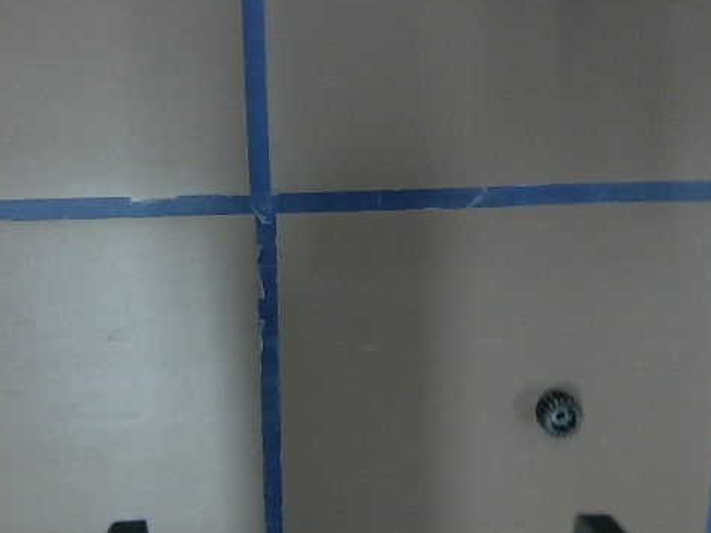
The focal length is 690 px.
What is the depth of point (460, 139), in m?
0.33
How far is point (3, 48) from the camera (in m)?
0.31
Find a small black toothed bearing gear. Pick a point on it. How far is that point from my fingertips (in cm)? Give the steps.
Where the fingertips would meet: at (356, 530), depth ≈ 16.0 cm
Small black toothed bearing gear: at (559, 412), depth ≈ 35.7 cm
Ahead = object depth − fingertip depth = 35.7 − 16.0 = 19.7 cm
Right of the fingertips ≈ 12.0 cm
Down from the fingertips ≈ 1.0 cm
Total distance = √(ahead² + right² + down²) = √(19.7² + 12.0² + 1.0²) = 23.1 cm
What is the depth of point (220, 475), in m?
0.36
